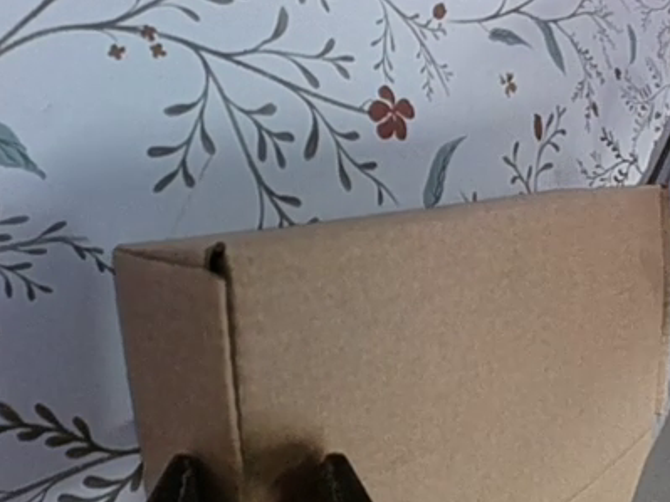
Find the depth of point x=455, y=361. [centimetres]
Approximately 11.7 cm.

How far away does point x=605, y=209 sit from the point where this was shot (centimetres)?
Around 15.5 cm.

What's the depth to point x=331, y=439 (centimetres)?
Maybe 9.8 cm.

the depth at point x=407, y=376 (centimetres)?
10.8 cm, roughly.

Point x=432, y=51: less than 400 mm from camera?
Yes.

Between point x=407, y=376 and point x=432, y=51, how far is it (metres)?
Around 0.121 m.

